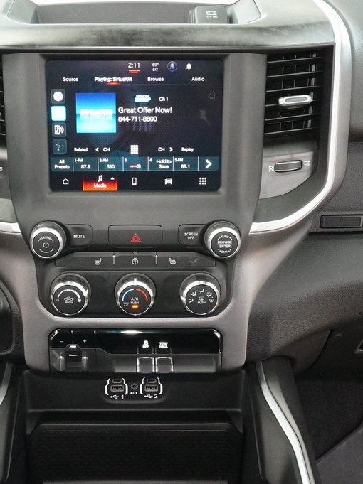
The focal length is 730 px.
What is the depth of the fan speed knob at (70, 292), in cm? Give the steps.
Edges: (70, 273), (70, 316)
Real span ≈ 4.4 cm
Span in pixels = 316 - 273 = 43 px
Distance from the camera = focal length · real span / span in pixels = 730 · 4.4 / 43 = 74.7 cm
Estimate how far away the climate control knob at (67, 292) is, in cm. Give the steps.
Edges: (70, 273), (70, 316)
Real span ≈ 4.4 cm
Span in pixels = 316 - 273 = 43 px
Distance from the camera = focal length · real span / span in pixels = 730 · 4.4 / 43 = 74.7 cm
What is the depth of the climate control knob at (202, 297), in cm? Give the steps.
Edges: (199, 273), (199, 316)
Real span ≈ 4.4 cm
Span in pixels = 316 - 273 = 43 px
Distance from the camera = focal length · real span / span in pixels = 730 · 4.4 / 43 = 74.7 cm
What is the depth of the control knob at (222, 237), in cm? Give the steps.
Edges: (222, 221), (222, 259)
Real span ≈ 3.8 cm
Span in pixels = 259 - 221 = 38 px
Distance from the camera = focal length · real span / span in pixels = 730 · 3.8 / 38 = 73.0 cm
